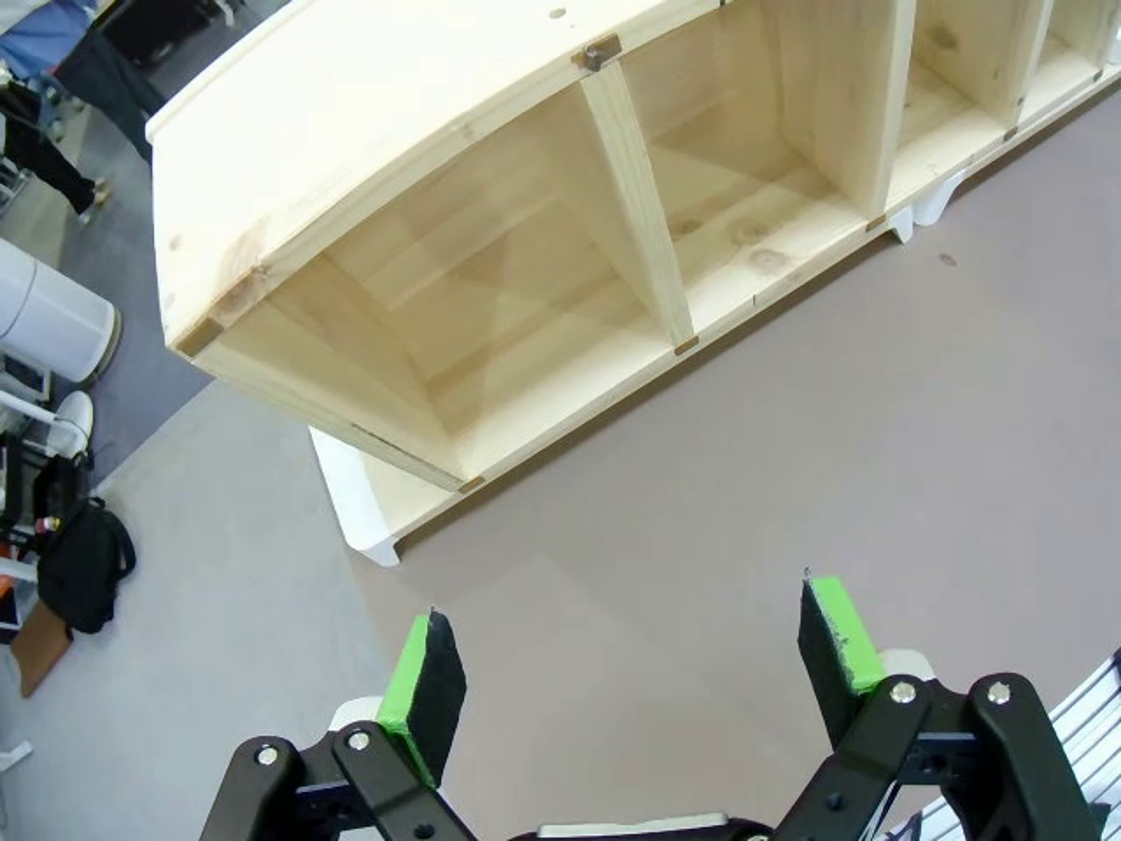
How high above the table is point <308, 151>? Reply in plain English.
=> Relative to the table, the height of point <308, 151> is 33.8 centimeters.
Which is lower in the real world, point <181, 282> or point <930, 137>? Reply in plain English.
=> Of point <181, 282> and point <930, 137>, point <930, 137> is lower.
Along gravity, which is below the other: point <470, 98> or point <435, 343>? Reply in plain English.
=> The one that's lower is point <435, 343>.
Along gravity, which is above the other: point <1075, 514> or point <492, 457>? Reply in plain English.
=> The one that's higher is point <492, 457>.
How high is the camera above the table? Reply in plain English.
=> The camera is 48.5 centimeters above the table.
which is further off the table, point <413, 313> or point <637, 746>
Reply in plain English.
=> Of point <413, 313> and point <637, 746>, point <413, 313> is higher.
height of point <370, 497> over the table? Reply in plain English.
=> Relative to the table, the height of point <370, 497> is 5.1 centimeters.
